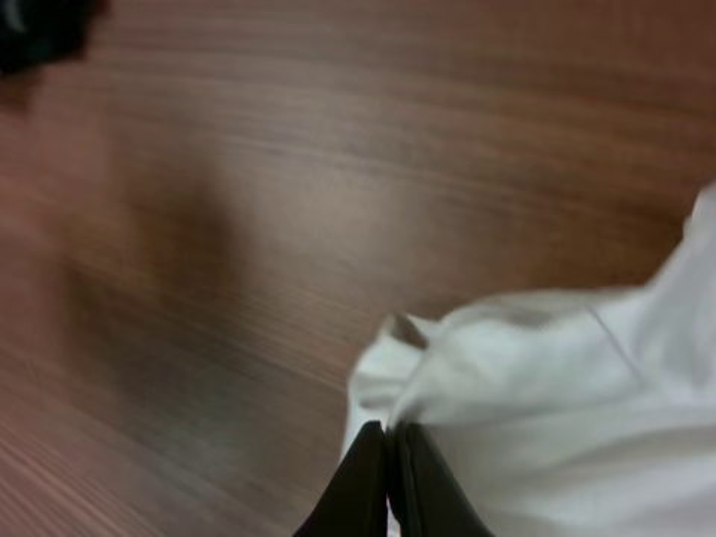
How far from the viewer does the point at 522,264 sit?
0.646 ft

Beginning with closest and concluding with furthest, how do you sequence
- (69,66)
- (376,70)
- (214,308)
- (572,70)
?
(572,70), (376,70), (214,308), (69,66)

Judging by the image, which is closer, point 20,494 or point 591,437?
point 591,437

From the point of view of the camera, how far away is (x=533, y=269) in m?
0.20

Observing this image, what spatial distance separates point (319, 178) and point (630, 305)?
0.15 m

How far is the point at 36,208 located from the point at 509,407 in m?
0.33

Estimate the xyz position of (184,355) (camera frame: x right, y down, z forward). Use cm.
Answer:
(-9.6, 4.9, 27.8)

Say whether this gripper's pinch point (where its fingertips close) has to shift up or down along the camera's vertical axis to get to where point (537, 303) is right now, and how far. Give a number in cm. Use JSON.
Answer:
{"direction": "up", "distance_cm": 2.0}

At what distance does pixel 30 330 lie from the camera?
13.38 inches

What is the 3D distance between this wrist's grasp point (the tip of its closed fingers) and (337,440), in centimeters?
14.8

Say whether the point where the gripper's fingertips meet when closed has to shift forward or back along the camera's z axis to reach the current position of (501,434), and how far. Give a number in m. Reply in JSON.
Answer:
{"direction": "forward", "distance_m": 0.097}

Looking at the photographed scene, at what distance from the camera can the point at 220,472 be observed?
264mm

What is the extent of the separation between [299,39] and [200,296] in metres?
0.15

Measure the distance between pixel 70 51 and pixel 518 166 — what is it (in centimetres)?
30.4

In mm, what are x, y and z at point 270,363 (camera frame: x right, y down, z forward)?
(-44, 48, 252)

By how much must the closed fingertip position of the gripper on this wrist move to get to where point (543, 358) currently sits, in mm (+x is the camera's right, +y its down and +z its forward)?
(63, 0, 86)

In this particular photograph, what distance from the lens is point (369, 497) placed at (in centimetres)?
6.4

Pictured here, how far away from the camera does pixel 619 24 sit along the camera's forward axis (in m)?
0.18

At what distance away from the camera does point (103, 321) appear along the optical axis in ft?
1.01

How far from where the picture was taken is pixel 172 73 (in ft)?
0.96

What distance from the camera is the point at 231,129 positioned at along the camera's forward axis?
27.0cm

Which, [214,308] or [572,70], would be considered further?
[214,308]

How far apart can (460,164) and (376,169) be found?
41 mm

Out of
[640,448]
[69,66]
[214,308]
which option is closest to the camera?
[640,448]

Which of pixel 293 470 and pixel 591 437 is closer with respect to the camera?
pixel 591 437

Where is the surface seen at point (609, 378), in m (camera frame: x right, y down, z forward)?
(0.095, 0.041, 0.174)

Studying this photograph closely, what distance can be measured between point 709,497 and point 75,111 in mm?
395
